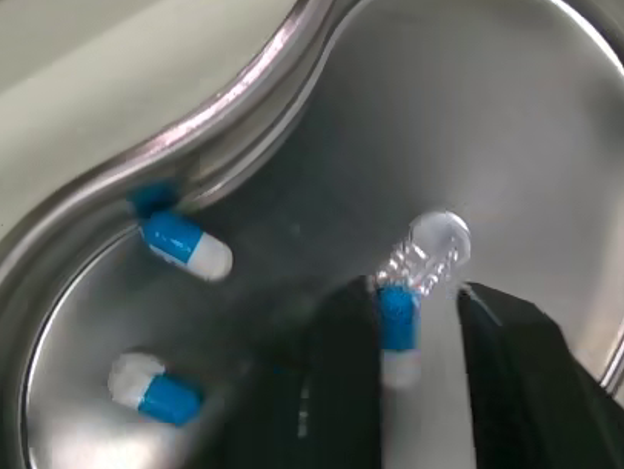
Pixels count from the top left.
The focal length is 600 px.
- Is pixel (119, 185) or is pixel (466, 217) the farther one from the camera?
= pixel (466, 217)
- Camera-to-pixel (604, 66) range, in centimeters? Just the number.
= 14.5
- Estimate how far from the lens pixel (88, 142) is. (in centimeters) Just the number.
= 13.0
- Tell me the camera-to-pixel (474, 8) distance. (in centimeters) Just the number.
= 14.2
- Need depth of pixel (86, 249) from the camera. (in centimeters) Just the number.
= 11.9
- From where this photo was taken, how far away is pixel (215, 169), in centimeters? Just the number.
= 12.6
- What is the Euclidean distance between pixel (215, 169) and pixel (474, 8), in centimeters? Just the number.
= 7.3
